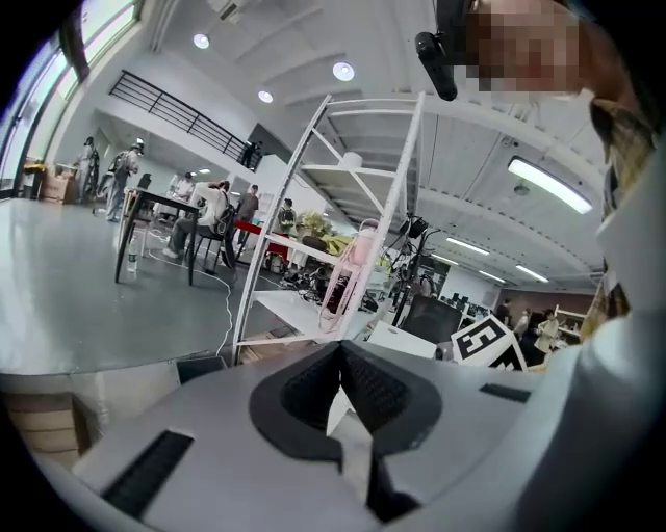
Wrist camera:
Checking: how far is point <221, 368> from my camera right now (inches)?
Approx. 26.9 in
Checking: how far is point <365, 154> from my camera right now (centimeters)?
Approx. 108.9 cm
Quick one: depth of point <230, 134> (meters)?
Approx. 4.048 m
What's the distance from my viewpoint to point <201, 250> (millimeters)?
Approx. 2279 mm
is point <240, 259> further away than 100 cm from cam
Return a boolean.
True
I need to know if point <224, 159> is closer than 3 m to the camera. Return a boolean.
False
